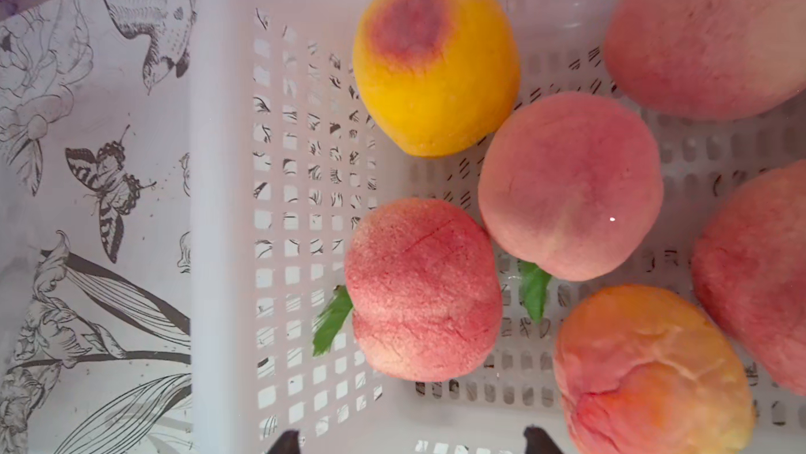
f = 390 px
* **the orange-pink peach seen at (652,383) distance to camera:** 4.8 in
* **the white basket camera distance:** 5.3 in
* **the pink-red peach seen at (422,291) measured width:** 2.4 in
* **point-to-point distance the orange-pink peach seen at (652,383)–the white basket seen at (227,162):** 6.1 in
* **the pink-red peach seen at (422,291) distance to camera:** 5.7 in
